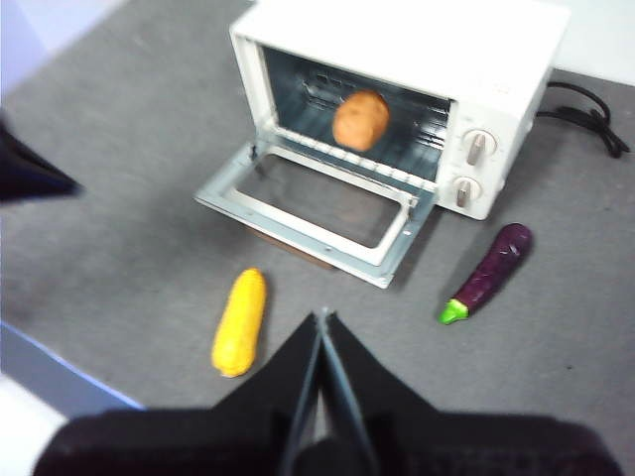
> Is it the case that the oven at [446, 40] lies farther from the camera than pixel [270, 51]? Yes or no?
No
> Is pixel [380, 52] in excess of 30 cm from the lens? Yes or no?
Yes
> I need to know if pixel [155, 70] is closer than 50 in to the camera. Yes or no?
Yes
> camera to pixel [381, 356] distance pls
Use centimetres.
Roughly 52.1 cm
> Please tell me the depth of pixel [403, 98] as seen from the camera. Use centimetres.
Roughly 62.0 cm
